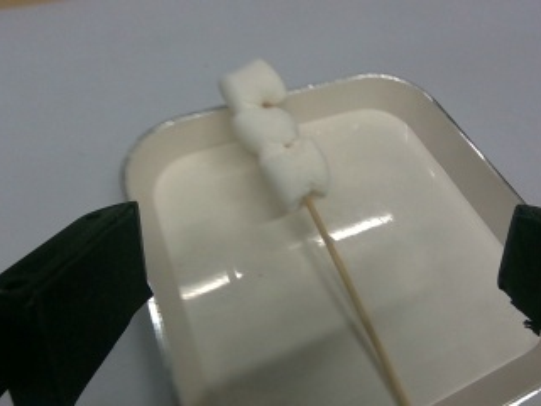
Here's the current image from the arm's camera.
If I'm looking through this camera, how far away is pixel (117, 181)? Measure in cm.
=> 16.7 centimeters
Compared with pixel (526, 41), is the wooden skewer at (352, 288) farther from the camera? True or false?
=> false
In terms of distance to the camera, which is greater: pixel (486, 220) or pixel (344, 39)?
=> pixel (344, 39)
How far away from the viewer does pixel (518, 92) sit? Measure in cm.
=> 21.2 centimeters
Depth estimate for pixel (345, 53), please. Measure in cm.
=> 22.3 centimeters
